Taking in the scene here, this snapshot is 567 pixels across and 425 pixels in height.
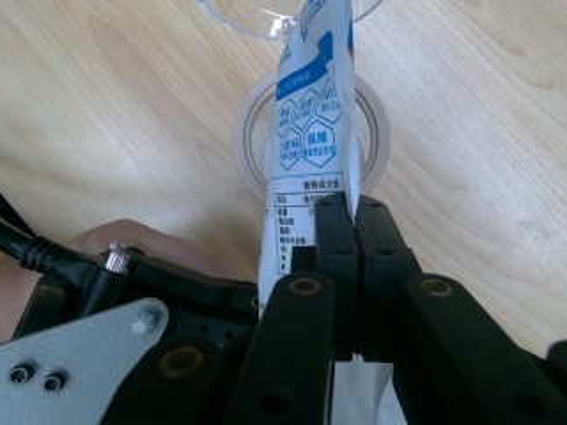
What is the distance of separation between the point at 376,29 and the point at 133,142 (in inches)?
7.78

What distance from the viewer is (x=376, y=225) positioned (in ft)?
0.309

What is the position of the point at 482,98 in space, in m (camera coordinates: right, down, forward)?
(0.145, -0.083, 0.268)

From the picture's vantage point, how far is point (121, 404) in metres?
0.051

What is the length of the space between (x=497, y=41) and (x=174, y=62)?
9.34 inches

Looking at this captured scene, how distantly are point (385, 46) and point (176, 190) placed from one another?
7.34 inches

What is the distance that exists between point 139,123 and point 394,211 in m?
0.200

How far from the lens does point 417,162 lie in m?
0.274

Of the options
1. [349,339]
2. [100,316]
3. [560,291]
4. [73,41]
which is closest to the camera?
[349,339]

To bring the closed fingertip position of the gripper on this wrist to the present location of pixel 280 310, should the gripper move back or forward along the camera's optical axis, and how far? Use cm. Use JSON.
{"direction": "back", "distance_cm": 4.5}

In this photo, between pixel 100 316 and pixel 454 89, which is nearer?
pixel 100 316

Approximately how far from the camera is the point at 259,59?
285mm

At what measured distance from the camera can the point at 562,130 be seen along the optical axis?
26.3 centimetres

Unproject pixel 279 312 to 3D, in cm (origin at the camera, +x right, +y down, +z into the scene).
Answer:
(-0.1, 1.7, 6.6)

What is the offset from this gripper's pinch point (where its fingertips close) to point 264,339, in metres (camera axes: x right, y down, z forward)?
(-0.021, 0.013, -0.052)

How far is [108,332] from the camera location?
0.109m

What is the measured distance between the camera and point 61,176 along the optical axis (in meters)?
0.301

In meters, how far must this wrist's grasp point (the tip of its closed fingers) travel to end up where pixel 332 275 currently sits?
0.032

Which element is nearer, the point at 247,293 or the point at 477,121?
the point at 247,293

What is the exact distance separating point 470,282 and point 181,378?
0.265 m

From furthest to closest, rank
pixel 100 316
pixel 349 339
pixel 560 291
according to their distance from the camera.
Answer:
pixel 560 291 > pixel 100 316 > pixel 349 339

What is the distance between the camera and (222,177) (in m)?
0.289

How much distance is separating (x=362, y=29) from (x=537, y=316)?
0.808 feet

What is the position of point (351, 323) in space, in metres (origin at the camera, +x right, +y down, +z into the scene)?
(0.015, 0.024, 0.083)

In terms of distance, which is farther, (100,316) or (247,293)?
(247,293)

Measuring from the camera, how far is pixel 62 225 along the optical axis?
0.302 metres

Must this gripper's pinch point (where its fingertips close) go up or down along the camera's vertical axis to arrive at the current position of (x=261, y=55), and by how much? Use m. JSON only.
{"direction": "up", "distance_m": 0.122}
